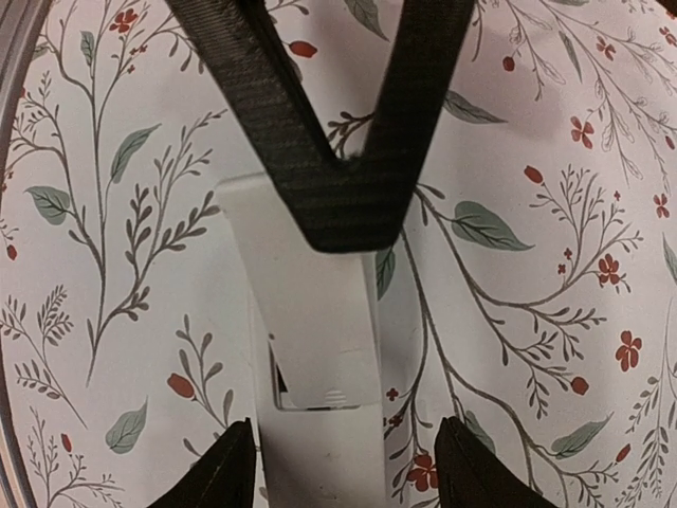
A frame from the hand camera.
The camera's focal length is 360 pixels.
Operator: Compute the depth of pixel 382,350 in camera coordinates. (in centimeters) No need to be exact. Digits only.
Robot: 11
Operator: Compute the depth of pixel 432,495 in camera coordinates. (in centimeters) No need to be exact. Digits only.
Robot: 11
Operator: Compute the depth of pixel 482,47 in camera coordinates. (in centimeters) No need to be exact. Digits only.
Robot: 13
